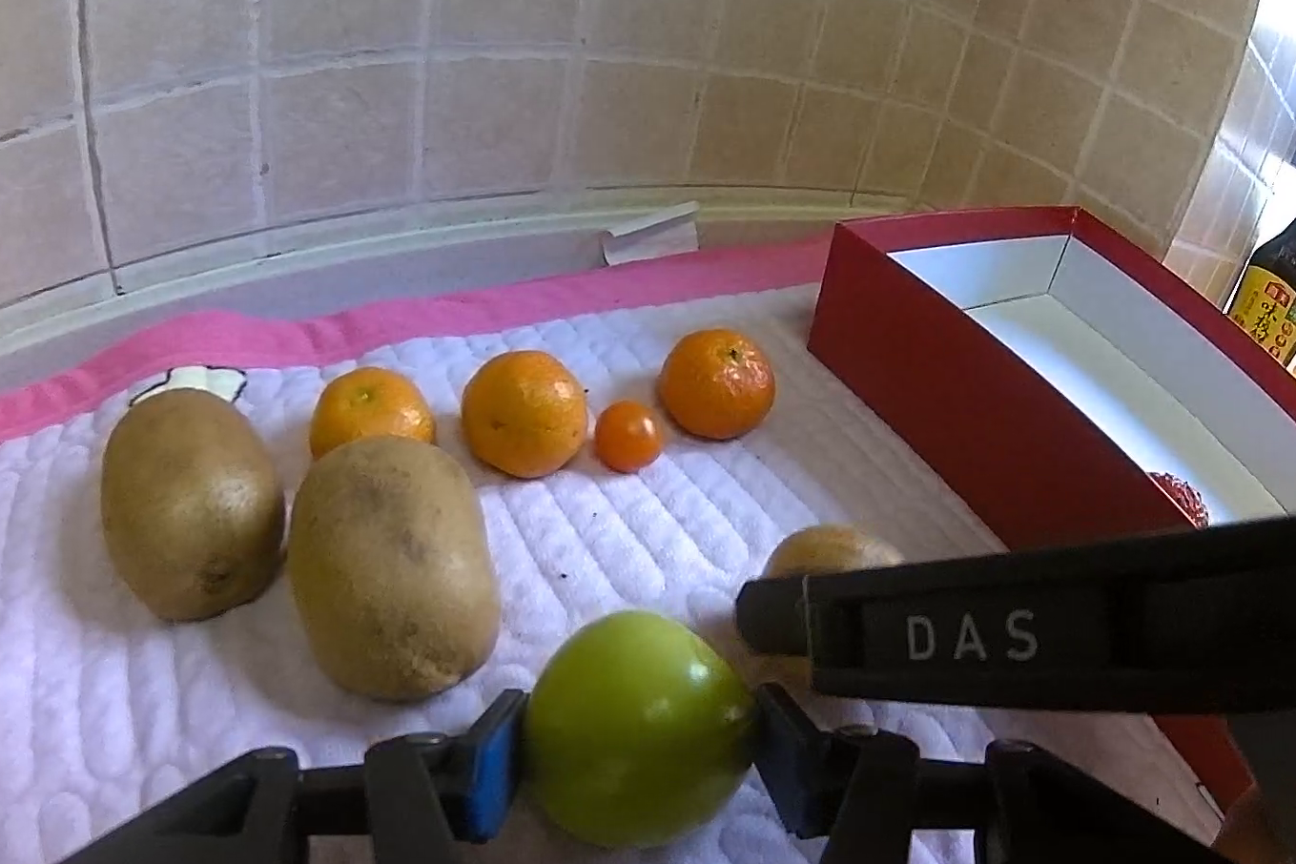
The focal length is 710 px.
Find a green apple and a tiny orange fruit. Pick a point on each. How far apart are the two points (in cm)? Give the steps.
Green apple: pixel (639, 730), depth ≈ 11.5 cm
Tiny orange fruit: pixel (629, 436), depth ≈ 22.6 cm
Difference across the image ≈ 6.4 cm
Depth difference = 22.6 - 11.5 = 11.1 cm
Straight-line distance = √(difference across the image² + depth difference²) = √(6.4² + 11.1²) = 12.8 cm
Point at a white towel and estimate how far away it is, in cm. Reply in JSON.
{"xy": [67, 725], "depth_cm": 12.8}
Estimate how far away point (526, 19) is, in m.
0.25
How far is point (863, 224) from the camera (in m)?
0.27
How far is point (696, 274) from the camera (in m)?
0.34
